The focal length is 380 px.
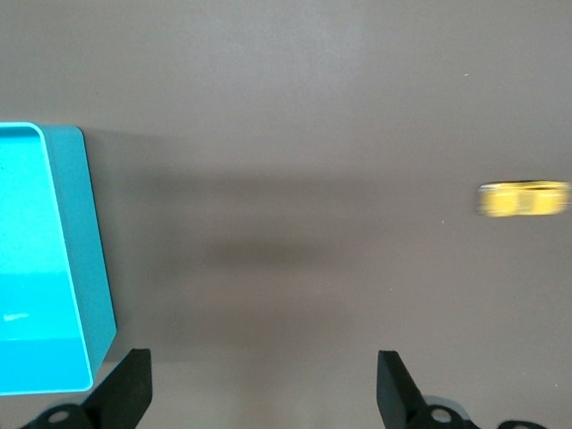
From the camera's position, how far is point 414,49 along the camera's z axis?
46.3 centimetres

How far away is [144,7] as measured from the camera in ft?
1.447

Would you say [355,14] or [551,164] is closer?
[355,14]

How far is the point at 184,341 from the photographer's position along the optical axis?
57.2 cm

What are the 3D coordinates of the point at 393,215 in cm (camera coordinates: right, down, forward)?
(14.8, 0.2, 52.4)

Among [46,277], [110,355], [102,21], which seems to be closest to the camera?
[102,21]

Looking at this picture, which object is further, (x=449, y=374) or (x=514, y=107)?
(x=449, y=374)

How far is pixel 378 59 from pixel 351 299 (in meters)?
0.327

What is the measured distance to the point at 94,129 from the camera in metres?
0.479

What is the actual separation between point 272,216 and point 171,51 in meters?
0.239

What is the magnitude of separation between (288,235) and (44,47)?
0.374 metres

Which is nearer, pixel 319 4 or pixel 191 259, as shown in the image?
pixel 319 4

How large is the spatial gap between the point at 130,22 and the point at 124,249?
0.287 meters

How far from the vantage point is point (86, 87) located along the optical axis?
46.5cm

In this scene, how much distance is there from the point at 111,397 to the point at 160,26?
1.446 feet

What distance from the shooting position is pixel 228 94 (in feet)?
1.548

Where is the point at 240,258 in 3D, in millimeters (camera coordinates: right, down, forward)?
(-63, 61, 536)

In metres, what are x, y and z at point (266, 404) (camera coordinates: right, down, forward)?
(-0.032, 0.305, 0.611)

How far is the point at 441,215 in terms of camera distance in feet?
1.727

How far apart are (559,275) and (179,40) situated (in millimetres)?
620

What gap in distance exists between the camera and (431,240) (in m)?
0.537

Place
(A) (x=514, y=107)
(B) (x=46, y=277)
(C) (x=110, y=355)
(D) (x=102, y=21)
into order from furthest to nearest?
1. (C) (x=110, y=355)
2. (B) (x=46, y=277)
3. (A) (x=514, y=107)
4. (D) (x=102, y=21)

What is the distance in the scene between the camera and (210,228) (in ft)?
1.712
